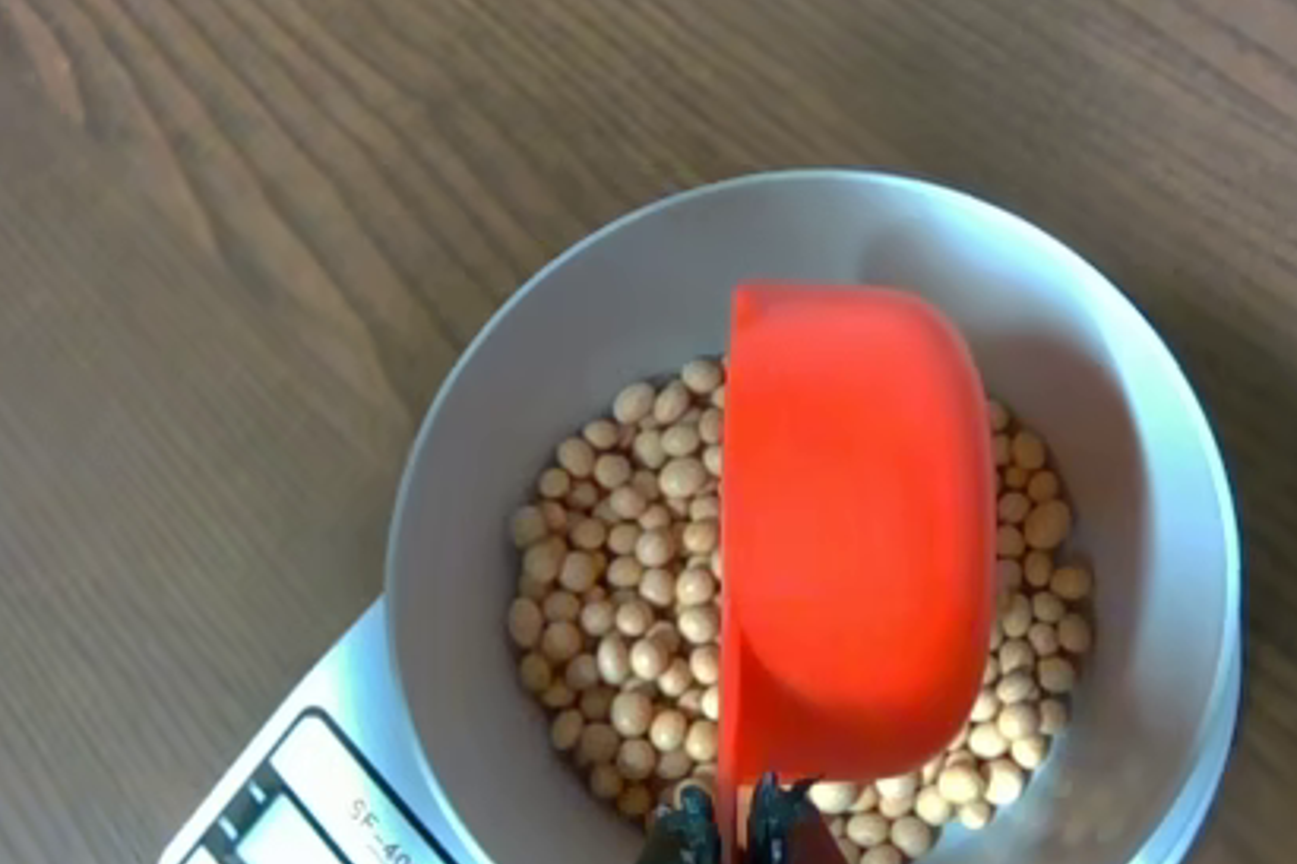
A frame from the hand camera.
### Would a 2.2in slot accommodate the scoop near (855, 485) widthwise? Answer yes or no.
Yes.

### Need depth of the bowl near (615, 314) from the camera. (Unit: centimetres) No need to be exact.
17cm.

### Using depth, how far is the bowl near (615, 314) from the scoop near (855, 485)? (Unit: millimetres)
78mm.

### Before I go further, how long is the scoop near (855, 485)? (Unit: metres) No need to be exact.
0.06m.

